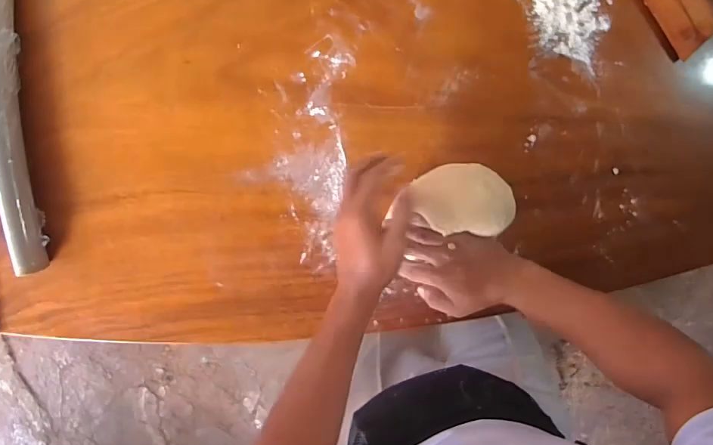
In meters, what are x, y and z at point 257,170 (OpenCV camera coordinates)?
(-0.134, -0.068, 0.613)

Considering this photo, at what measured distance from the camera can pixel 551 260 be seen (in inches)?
24.14

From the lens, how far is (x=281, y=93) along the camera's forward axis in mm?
590

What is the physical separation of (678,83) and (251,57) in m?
0.618

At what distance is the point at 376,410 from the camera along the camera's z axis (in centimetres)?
54.5

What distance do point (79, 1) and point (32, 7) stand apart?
117 mm

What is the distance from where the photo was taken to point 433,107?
1.907 feet

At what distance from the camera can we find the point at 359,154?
594mm

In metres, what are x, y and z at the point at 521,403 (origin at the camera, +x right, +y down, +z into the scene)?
(0.199, 0.233, 0.529)

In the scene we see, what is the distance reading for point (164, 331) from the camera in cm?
67.5

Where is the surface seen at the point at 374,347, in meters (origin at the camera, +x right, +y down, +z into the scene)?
(0.031, 0.237, 0.859)

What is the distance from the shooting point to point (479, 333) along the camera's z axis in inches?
29.01

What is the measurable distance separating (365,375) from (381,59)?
19.80 inches

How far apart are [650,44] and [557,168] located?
0.793 feet

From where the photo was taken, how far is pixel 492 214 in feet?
1.668

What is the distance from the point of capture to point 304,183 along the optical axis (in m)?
0.611
